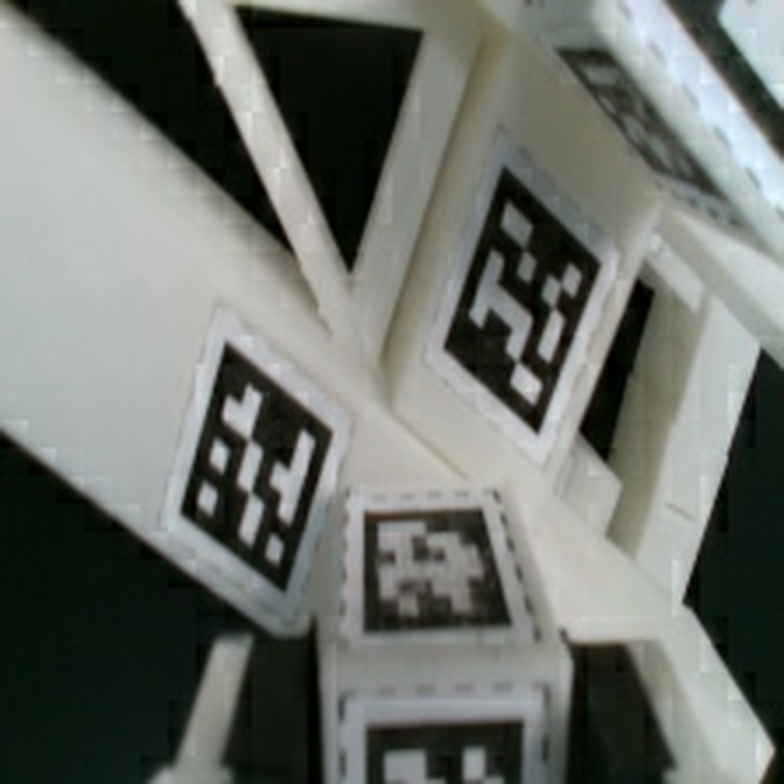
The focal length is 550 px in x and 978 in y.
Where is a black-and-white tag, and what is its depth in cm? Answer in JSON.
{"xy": [264, 446], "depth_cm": 9.5}
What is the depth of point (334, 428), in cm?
9.5
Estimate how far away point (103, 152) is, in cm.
8.6
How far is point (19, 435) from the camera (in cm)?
9.1
